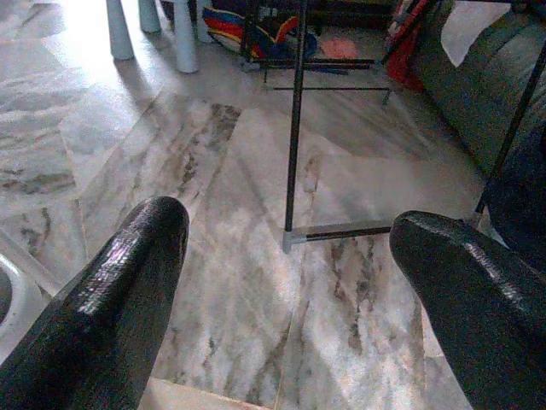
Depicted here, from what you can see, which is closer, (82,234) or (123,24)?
(82,234)

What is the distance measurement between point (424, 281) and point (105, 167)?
99.1 centimetres

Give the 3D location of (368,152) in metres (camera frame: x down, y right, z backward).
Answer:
(-0.164, 0.285, -1.083)

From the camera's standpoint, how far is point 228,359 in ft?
2.249

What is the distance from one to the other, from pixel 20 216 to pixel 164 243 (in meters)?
0.951

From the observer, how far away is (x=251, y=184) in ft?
3.138

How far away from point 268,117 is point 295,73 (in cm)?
48.8

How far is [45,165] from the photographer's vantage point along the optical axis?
0.920m

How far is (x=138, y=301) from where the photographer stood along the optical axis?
66 millimetres

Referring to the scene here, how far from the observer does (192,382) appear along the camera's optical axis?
653mm

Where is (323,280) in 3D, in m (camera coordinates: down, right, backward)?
(0.175, 0.108, -0.809)

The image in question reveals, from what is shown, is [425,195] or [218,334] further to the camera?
[425,195]

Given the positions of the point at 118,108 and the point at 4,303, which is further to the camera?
the point at 118,108

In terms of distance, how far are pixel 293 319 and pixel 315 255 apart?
0.548ft

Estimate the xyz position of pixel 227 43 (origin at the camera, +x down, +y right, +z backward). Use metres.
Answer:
(-0.554, -0.172, -1.186)

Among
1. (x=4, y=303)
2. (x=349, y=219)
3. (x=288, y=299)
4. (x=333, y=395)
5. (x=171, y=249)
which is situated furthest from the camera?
(x=349, y=219)

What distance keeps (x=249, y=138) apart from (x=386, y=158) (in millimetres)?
425

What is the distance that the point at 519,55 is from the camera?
2.845ft

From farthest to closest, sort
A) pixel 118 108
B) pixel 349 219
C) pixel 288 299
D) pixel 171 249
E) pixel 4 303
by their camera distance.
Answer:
pixel 118 108, pixel 349 219, pixel 288 299, pixel 4 303, pixel 171 249

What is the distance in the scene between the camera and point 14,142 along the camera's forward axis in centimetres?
95.4

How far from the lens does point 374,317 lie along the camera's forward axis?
0.772m

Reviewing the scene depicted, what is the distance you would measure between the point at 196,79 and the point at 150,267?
1.235m

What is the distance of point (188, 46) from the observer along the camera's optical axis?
1.148m
